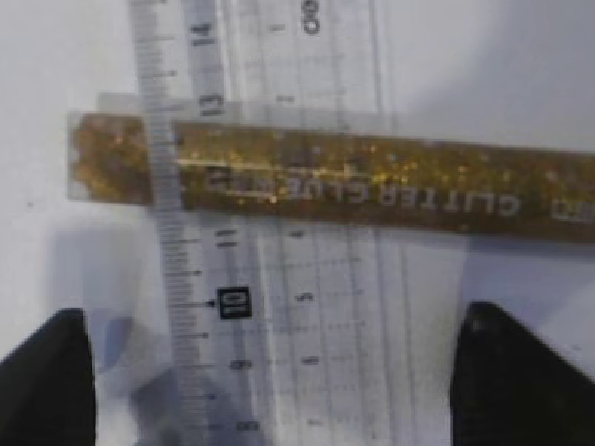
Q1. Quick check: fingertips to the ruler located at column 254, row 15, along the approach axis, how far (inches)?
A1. Projected onto the approach axis, the distance from the fingertips to the ruler located at column 254, row 15 comes to 0.3 inches.

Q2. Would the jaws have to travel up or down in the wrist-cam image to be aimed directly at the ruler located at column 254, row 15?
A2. To aim directly at the ruler located at column 254, row 15, the end effector must shift, in its own camera frame, up.

